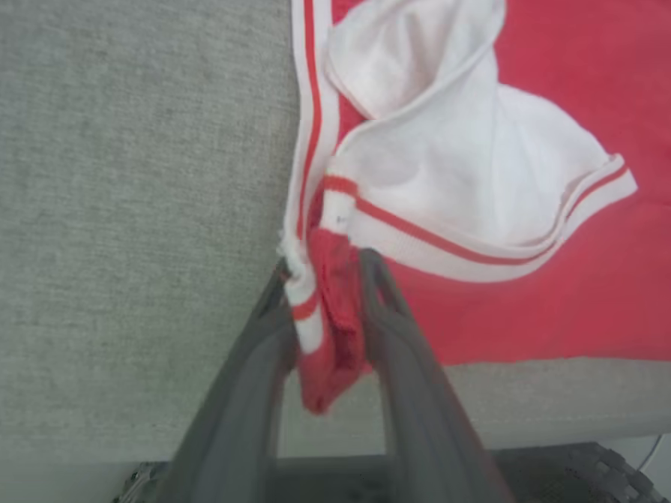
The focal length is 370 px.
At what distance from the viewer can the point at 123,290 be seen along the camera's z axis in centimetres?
11.3

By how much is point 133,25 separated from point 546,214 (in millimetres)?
158

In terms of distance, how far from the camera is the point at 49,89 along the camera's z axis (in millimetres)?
105

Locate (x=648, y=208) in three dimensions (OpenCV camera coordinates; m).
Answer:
(0.152, -0.021, 0.170)

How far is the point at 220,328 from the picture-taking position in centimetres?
12.2

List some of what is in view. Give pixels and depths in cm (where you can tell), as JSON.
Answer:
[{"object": "white sleeve", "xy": [468, 163]}, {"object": "grey cushion", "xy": [55, 202], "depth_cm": 10.7}, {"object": "garment", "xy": [618, 297], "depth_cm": 16.9}]

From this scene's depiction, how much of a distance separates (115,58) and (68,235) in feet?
0.184

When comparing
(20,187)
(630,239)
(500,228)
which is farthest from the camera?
(630,239)

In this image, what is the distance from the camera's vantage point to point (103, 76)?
4.30 inches

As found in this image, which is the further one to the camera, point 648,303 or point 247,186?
point 648,303

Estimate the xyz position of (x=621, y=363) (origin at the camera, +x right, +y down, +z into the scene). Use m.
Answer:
(0.144, 0.057, 0.181)

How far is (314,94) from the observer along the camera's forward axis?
123 mm

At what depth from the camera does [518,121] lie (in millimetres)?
139

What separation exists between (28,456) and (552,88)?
237 mm

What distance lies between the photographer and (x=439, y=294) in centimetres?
13.5

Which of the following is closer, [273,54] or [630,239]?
[273,54]

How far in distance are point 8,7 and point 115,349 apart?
10.7 centimetres

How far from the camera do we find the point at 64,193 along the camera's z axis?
10.7cm
